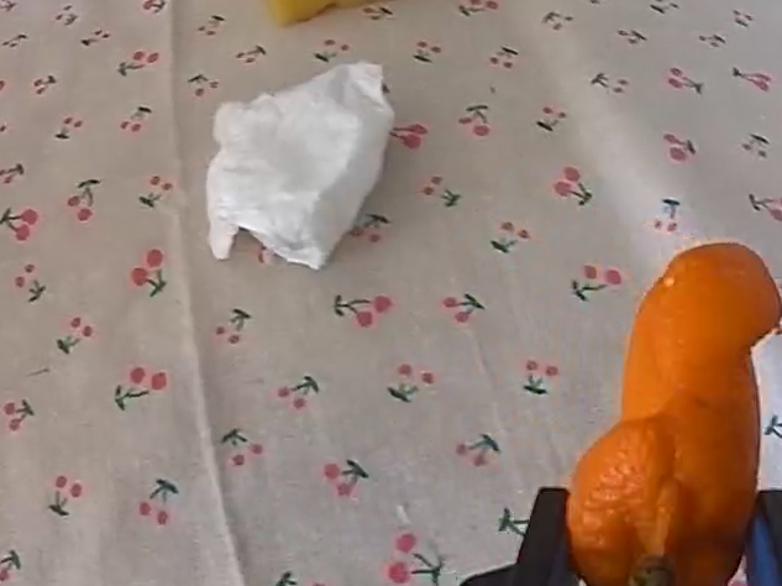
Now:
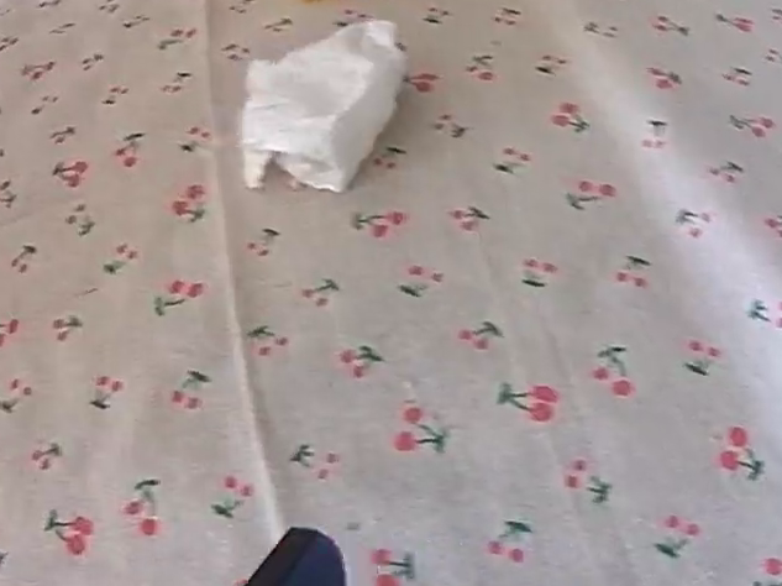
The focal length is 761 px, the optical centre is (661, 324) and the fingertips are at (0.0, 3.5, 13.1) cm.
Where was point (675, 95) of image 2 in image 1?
[690, 168]
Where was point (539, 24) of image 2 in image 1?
[539, 68]
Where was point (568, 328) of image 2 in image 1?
[574, 444]
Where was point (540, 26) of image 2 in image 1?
[541, 71]
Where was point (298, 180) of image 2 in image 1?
[272, 253]
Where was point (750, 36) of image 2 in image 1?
[768, 96]
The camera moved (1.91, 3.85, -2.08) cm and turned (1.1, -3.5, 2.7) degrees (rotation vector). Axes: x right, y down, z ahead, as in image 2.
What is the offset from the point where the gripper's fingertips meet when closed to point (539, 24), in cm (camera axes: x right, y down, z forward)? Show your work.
In image 1: (539, 68)
Lens distortion: too large to triangulate
Estimated depth ≈ 32.0 cm
Right of the camera ≈ -5.5 cm
Down from the camera ≈ -13.5 cm
From the fingertips = (right, down, depth) - fingertips = (-5.5, -13.5, 32.0) - (0.0, 3.5, 13.1) = (-5.5, -17.0, 18.9) cm
Between the fingers? no
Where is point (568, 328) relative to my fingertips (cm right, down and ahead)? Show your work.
In image 1: (574, 444)
Lens distortion: small
Corrected for the turn = (574, 444) rotated by (-1.1, 3.5, -2.7) degrees = (627, 461)
Disparity in y = 461 - 328 = 133 px
Pixels from centre = 461 - 324 = 137 px
Depth = (focal length × move down - pixels from centre × move ahead) / disparity = (761 × 3.85 - 137 × (-2.08)) / 133 = (2929.85 - (-284.96)) / 133 = 3214.81 / 133 = 24.2 cm
Right of the camera = (x - centre x) × depth / focal length = (568 - 661) × 24.2 / 761 = -3.0 cm
Down from the camera = (y - centre y) × depth / focal length = (328 - 324) × 24.2 / 761 = 0.1 cm
From the fingertips = (right, down, depth) - fingertips = (-3.0, 0.1, 24.2) - (0.0, 3.5, 13.1) = (-3.0, -3.4, 11.1) cm
Between the fingers? no
